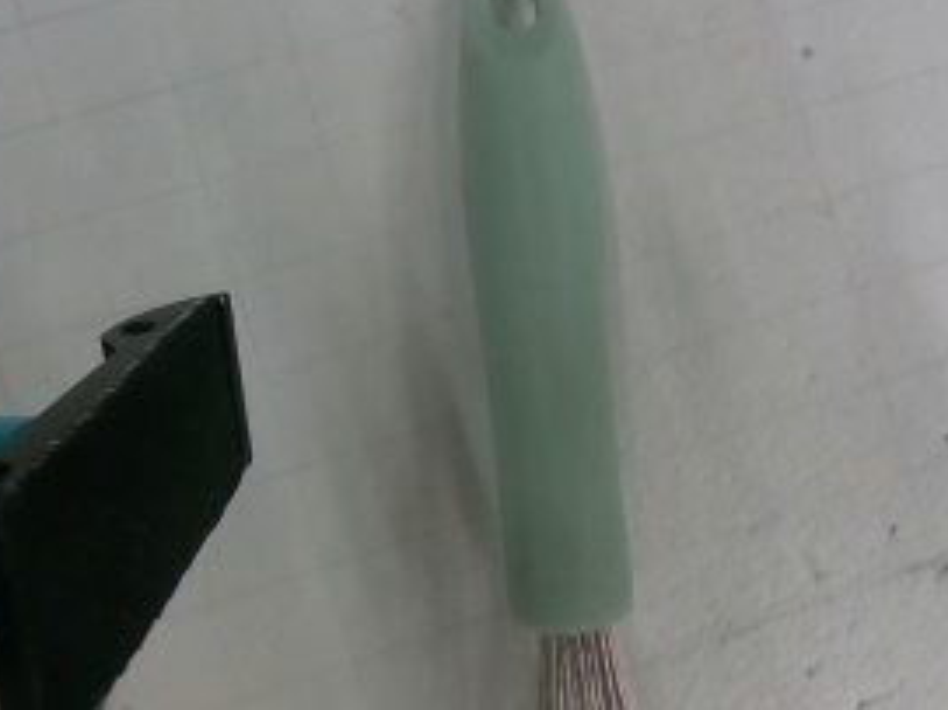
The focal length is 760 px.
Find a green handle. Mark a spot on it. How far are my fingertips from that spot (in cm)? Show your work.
Where the fingertips would meet: pixel (580, 333), depth ≈ 11.2 cm
Green handle: pixel (529, 127), depth ≈ 14.4 cm
Ahead = object depth − fingertip depth = 14.4 − 11.2 = 3.2 cm
Right of the fingertips ≈ -0.7 cm
Down from the fingertips ≈ -3.7 cm
Distance = √(ahead² + right² + down²) = √(3.2² + (-0.7)² + (-3.7)²) = 4.9 cm
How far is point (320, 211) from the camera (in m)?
0.148
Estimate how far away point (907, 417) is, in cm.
15.6
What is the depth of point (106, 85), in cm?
14.5
